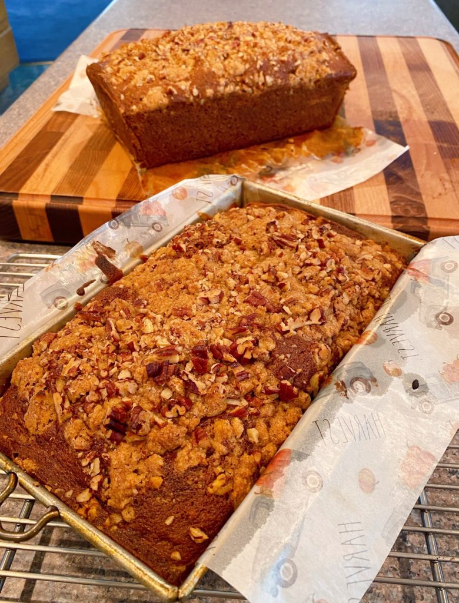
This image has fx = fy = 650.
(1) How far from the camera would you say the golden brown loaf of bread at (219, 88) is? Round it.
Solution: 49 cm
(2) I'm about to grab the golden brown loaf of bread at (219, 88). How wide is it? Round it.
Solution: 10 cm
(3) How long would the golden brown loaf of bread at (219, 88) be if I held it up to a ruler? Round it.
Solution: 20 cm
